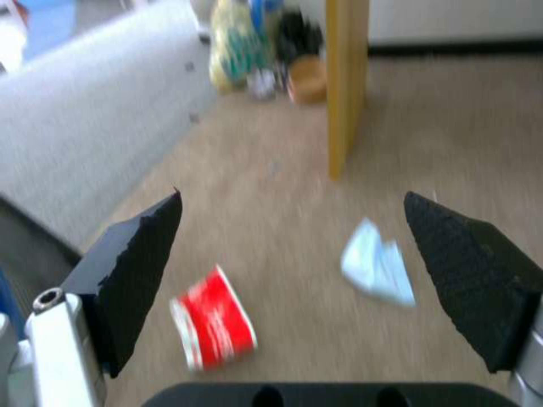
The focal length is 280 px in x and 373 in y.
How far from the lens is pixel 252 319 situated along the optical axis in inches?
19.81

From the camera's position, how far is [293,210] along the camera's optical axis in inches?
26.16

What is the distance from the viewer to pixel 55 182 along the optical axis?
924 mm

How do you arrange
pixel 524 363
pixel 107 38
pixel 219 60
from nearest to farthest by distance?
pixel 524 363, pixel 219 60, pixel 107 38

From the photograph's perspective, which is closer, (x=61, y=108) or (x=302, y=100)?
(x=302, y=100)

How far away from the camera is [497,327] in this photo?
0.08 metres

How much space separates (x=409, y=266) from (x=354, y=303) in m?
0.12

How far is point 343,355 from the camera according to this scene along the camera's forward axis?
44.0 centimetres

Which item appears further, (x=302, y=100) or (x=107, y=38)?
(x=107, y=38)

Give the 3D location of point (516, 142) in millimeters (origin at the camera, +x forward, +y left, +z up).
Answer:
(677, -610, 114)

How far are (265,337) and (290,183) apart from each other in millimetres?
333

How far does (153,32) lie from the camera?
208.5 centimetres

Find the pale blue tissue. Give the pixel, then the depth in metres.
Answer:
(377, 269), 0.476 metres

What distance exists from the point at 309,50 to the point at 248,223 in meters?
0.65

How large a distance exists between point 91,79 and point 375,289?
5.884 feet

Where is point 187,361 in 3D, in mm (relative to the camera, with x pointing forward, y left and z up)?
(472, 147, -206)

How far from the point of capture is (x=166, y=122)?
1081 millimetres

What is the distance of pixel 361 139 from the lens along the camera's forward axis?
798 millimetres
